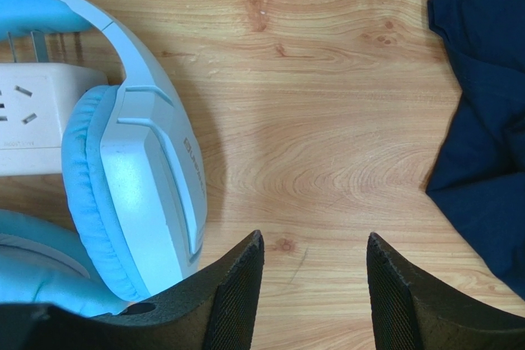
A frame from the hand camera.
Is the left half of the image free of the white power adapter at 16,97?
no

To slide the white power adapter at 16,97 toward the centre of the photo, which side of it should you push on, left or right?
left

